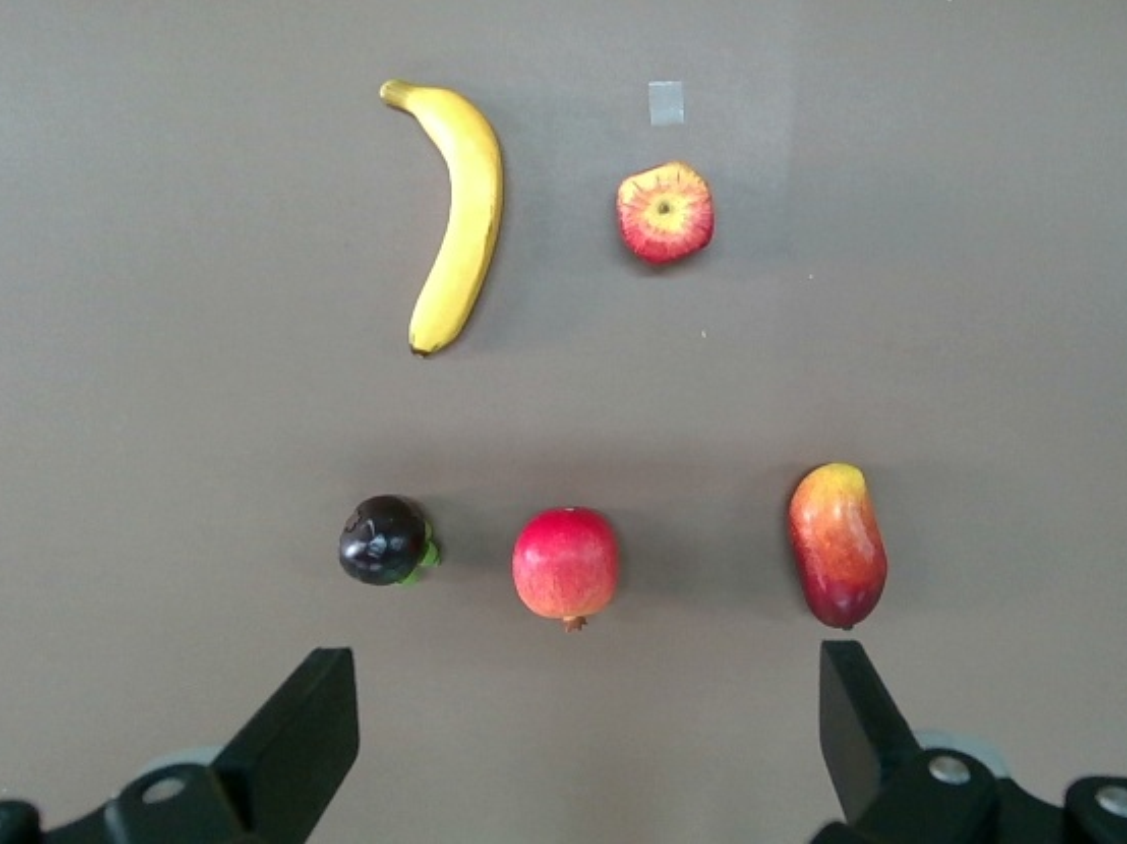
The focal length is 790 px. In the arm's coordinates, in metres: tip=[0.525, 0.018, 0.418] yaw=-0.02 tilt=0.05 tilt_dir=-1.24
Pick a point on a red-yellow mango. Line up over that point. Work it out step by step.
Red-yellow mango: at (841, 544)
Spot straight below the gripper: (620, 373)
Error right in the picture ≈ 0.152 m
Error up in the picture ≈ -0.118 m
Picture right, in the arm's axes = (cos(yaw), sin(yaw)) = (cos(-0.02), sin(-0.02)) = (1.000, -0.020)
Picture up, in the arm's axes = (-sin(yaw), cos(yaw)) = (0.020, 1.000)
Move = error right * picture right + error up * picture up = 0.152 * (1.000, -0.020) + (-0.118) * (0.020, 1.000) = (0.150, -0.121) m
New position = tip + move = (0.525, 0.018) + (0.150, -0.121) = (0.675, -0.103) m
Length of the move = sqrt(0.150^2 + (-0.121)^2) = 0.193 m
Lined up before the move (within 0.02 m)? 0.193 >= 0.02, so no
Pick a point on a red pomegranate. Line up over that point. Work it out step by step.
Red pomegranate: at (566, 564)
Spot straight below the gripper: (620, 373)
Error right in the picture ≈ -0.039 m
Error up in the picture ≈ -0.120 m
Picture right, in the arm's axes = (cos(yaw), sin(yaw)) = (cos(-0.02), sin(-0.02)) = (1.000, -0.020)
Picture up, in the arm's axes = (-sin(yaw), cos(yaw)) = (0.020, 1.000)
Move = error right * picture right + error up * picture up = -0.039 * (1.000, -0.020) + (-0.120) * (0.020, 1.000) = (-0.041, -0.119) m
New position = tip + move = (0.525, 0.018) + (-0.041, -0.119) = (0.484, -0.101) m
Length of the move = sqrt((-0.041)^2 + (-0.119)^2) = 0.126 m
Lined up before the move (within 0.02 m)? 0.126 >= 0.02, so no
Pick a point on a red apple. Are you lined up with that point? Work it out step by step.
Red apple: at (666, 212)
Spot straight below the gripper: (620, 373)
Error right in the picture ≈ 0.033 m
Error up in the picture ≈ 0.113 m
Picture right, in the arm's axes = (cos(yaw), sin(yaw)) = (cos(-0.02), sin(-0.02)) = (1.000, -0.020)
Picture up, in the arm's axes = (-sin(yaw), cos(yaw)) = (0.020, 1.000)
Move = error right * picture right + error up * picture up = 0.033 * (1.000, -0.020) + 0.113 * (0.020, 1.000) = (0.035, 0.112) m
New position = tip + move = (0.525, 0.018) + (0.035, 0.112) = (0.560, 0.130) m
Length of the move = sqrt(0.035^2 + 0.112^2) = 0.117 m
Lined up (within 0.02 m)? 0.117 >= 0.02, so no
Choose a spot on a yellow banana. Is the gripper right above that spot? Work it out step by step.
Yellow banana: at (460, 212)
Spot straight below the gripper: (620, 373)
Error right in the picture ≈ -0.105 m
Error up in the picture ≈ 0.117 m
Picture right, in the arm's axes = (cos(yaw), sin(yaw)) = (cos(-0.02), sin(-0.02)) = (1.000, -0.020)
Picture up, in the arm's axes = (-sin(yaw), cos(yaw)) = (0.020, 1.000)
Move = error right * picture right + error up * picture up = -0.105 * (1.000, -0.020) + 0.117 * (0.020, 1.000) = (-0.103, 0.119) m
New position = tip + move = (0.525, 0.018) + (-0.103, 0.119) = (0.422, 0.137) m
Length of the move = sqrt((-0.103)^2 + 0.119^2) = 0.157 m
Lined up (within 0.02 m)? 0.157 >= 0.02, so no
